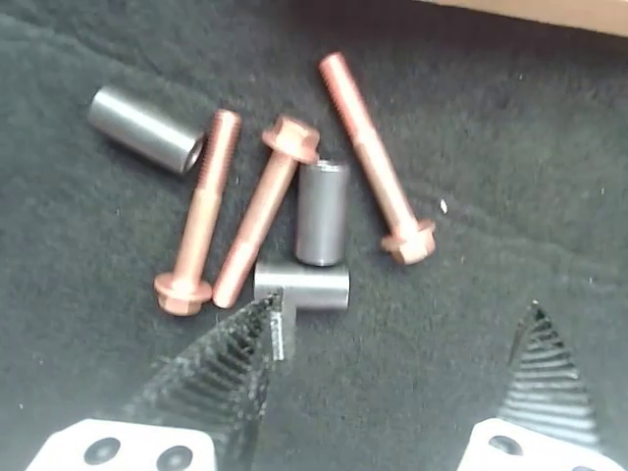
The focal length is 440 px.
Please estimate how far the point at column 287, row 260 lies from the point at column 62, row 325. I need it in inches.
4.1 inches.

Which one is closer to the lens, the point at column 62, row 325 or the point at column 92, row 120, in this image?
The point at column 92, row 120.

Based on this photo, what's the distance between the point at column 82, row 230 and the point at column 192, row 211 in inches?
1.9 inches.

distance from the point at column 350, row 342 to the point at column 92, row 120 in inches?
5.1 inches.

